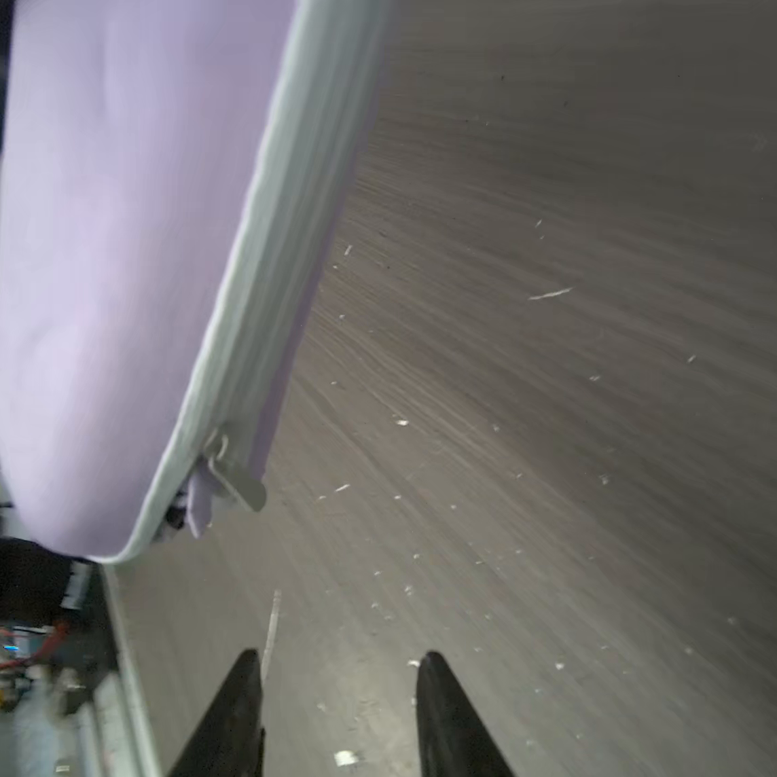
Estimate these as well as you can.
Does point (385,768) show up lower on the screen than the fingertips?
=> Yes
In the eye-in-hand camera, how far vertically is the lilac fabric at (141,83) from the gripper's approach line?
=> Up 9.8 cm
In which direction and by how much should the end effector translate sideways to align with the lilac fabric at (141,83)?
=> Left 3.3 cm
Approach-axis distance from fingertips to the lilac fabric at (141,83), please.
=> 1.9 cm
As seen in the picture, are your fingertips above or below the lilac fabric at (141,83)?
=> Below
